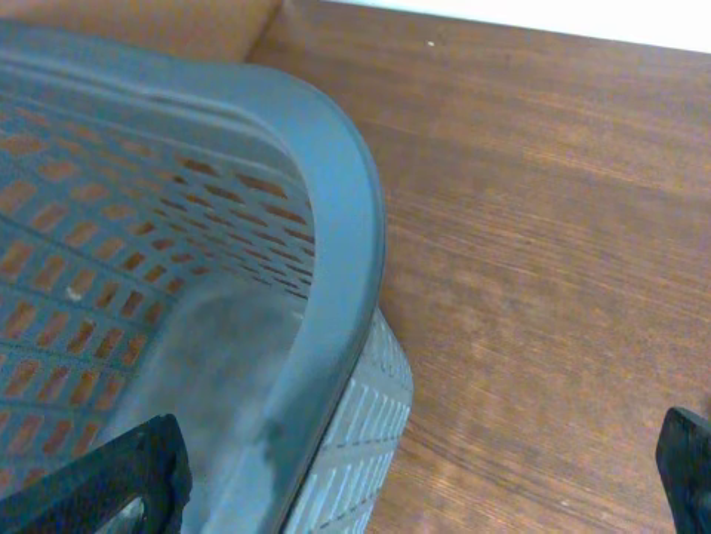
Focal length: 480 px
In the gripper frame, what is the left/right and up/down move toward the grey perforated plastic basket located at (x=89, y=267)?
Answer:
9.3 inches to the left, then 2.9 inches down
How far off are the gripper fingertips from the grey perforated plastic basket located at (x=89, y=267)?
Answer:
13.2 inches
